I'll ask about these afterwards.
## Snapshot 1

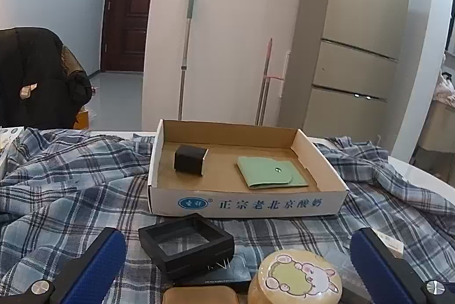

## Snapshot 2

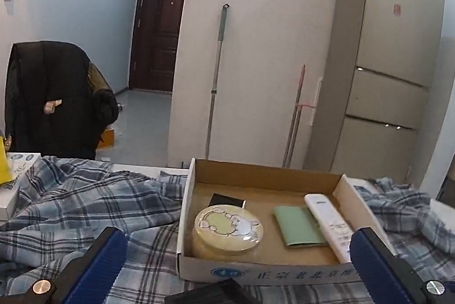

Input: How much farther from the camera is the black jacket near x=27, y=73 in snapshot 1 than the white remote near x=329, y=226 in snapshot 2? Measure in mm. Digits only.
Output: 713
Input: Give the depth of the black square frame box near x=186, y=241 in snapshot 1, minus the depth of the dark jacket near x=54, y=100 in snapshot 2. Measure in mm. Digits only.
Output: -866
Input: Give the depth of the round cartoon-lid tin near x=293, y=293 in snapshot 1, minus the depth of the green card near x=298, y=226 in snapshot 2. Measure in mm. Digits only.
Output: -164
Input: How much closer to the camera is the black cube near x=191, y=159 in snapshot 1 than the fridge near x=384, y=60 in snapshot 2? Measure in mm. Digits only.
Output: 806
